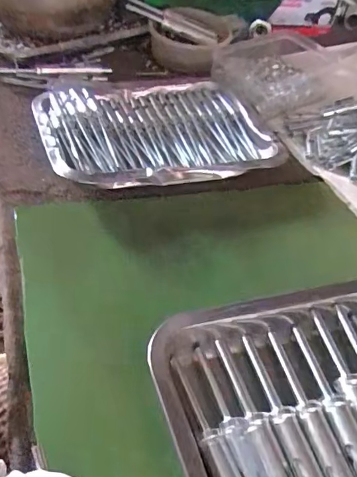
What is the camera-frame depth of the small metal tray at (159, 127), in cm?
52.5
